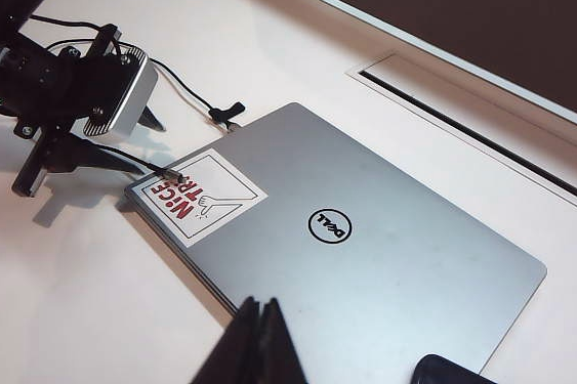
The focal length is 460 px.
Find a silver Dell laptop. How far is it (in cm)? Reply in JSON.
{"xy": [342, 240], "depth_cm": 41.5}
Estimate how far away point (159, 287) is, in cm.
38.3
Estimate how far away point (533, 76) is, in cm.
63.0
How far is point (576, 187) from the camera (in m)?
0.530
